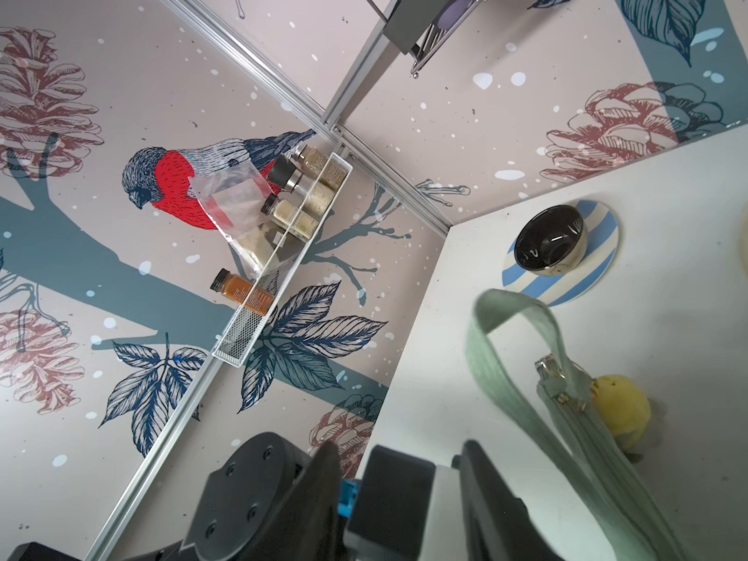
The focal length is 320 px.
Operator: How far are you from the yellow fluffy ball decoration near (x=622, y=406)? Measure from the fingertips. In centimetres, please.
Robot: 30.6 cm
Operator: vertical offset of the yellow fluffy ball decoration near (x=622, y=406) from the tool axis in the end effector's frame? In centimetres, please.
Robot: down: 15.2 cm
